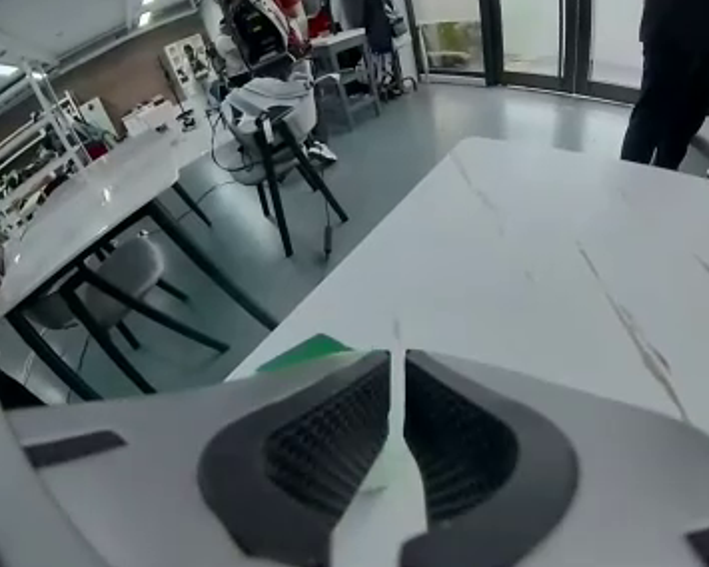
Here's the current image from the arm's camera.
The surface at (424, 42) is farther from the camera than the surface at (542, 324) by 2.29 meters.
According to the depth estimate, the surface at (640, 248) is 0.20 meters from the camera.
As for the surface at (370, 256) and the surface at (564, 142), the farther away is the surface at (564, 142).
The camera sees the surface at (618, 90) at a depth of 1.47 meters.
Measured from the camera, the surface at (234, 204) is 2.10 meters away.
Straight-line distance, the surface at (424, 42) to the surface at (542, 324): 3.50 meters.
